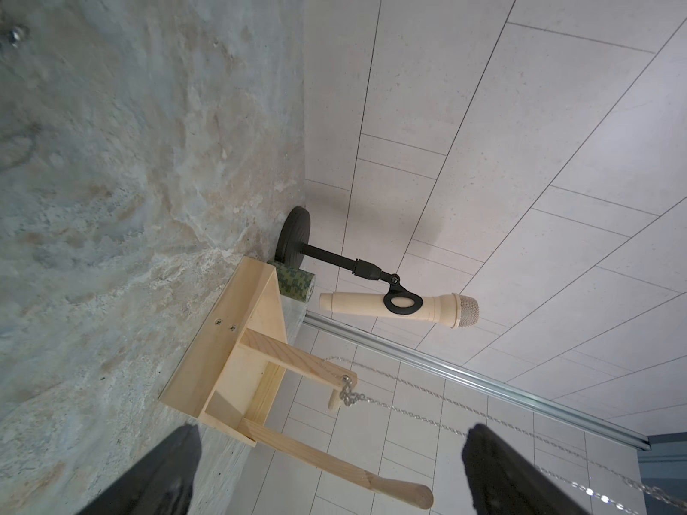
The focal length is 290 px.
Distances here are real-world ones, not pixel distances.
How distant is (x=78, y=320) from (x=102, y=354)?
3.0 centimetres

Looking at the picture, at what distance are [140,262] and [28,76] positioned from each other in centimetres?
9.6

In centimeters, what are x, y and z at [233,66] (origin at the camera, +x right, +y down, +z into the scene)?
(-7.8, -12.6, 20.5)

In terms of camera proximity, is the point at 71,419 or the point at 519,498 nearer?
the point at 519,498

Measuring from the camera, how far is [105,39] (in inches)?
4.79

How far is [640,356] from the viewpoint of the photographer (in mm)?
558

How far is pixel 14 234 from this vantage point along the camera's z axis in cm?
10.7

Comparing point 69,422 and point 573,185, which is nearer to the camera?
point 69,422

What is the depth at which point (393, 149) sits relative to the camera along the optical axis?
42.1cm

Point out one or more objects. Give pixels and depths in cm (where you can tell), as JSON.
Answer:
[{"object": "cream microphone", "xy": [398, 305], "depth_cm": 41.4}, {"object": "necklace", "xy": [348, 397]}, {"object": "jewelry display stand", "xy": [221, 356], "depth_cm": 23.9}, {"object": "black round-based stand", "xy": [293, 237], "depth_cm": 40.6}, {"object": "green patterned roll", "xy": [296, 286], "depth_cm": 36.6}]

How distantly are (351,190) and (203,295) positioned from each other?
30.5 centimetres

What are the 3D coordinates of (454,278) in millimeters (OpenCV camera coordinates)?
(211, 40, 559)

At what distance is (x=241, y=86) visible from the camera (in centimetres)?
22.1

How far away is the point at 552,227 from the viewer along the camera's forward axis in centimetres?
43.0

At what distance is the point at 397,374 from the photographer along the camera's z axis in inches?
31.36

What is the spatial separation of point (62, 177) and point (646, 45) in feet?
1.492

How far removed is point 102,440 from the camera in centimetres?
17.8
